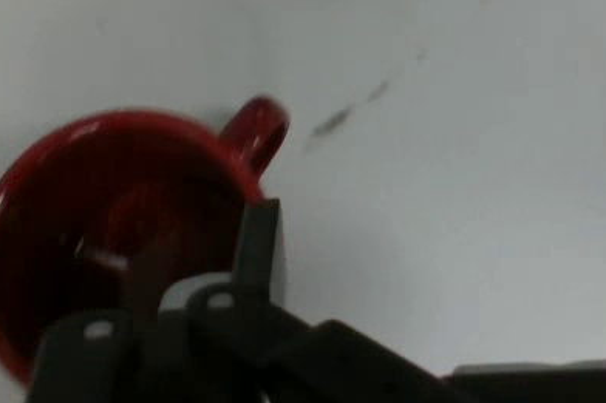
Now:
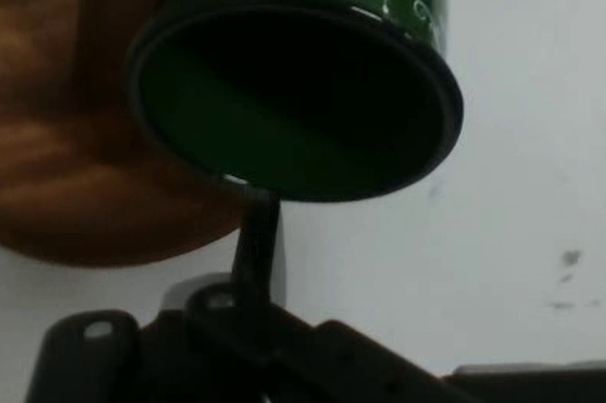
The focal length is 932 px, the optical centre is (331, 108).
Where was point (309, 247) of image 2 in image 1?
out of view
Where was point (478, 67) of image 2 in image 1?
out of view
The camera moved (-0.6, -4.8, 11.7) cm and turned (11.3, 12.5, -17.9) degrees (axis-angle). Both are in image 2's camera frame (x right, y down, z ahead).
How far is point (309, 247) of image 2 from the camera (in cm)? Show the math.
In image 1: out of view, so can't triangulate
Depth ≈ 33.2 cm
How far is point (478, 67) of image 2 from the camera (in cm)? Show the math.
In image 1: out of view, so can't triangulate
Depth ≈ 38.9 cm
